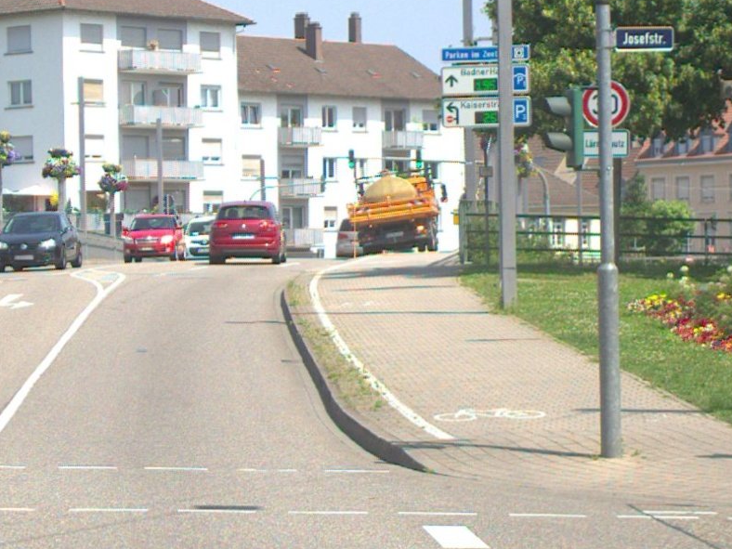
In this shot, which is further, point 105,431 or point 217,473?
point 105,431

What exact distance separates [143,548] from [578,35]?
41.1m

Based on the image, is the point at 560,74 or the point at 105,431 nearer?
the point at 105,431

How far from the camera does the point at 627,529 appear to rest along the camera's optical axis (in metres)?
20.0

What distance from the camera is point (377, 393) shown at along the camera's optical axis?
32.9m

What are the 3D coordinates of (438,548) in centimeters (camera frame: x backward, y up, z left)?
(-1836, -156, -42)

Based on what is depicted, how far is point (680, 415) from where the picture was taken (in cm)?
2852

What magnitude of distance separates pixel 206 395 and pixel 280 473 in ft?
31.0

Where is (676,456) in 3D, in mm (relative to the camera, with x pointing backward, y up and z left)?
(-25103, -1416, -2424)

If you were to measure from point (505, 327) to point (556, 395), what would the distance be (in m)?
12.3

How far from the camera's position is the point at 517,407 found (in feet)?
99.5

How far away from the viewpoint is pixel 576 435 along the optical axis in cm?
2682

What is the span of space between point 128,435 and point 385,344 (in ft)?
43.3

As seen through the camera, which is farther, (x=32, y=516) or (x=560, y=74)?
(x=560, y=74)

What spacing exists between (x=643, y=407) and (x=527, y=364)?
6.68 meters

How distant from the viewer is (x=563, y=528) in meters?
20.1

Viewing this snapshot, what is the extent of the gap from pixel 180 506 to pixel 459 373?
47.6 ft

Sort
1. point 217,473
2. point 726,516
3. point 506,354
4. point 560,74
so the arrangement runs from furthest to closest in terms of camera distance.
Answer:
point 560,74, point 506,354, point 217,473, point 726,516

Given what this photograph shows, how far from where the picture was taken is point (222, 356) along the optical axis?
41.1 meters

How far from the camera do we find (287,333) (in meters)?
46.3

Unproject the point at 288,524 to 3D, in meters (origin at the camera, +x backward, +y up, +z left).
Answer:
(-20.00, -1.56, 0.49)

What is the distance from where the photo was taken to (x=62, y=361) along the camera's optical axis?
39.9 metres

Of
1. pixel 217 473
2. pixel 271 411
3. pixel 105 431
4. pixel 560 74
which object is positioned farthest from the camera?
pixel 560 74
